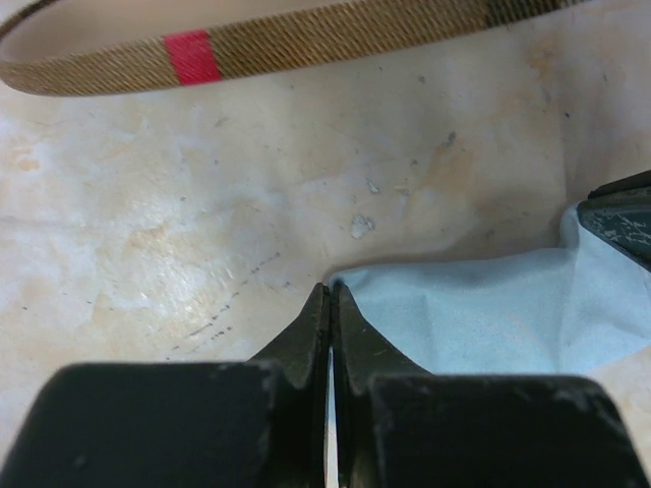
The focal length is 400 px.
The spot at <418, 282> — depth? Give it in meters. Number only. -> 0.150
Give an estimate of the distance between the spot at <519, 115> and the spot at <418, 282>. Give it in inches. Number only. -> 2.7
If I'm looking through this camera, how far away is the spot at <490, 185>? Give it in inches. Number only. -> 5.6
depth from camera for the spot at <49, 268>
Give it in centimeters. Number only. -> 15.0
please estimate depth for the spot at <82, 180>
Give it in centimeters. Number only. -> 14.2
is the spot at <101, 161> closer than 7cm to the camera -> no
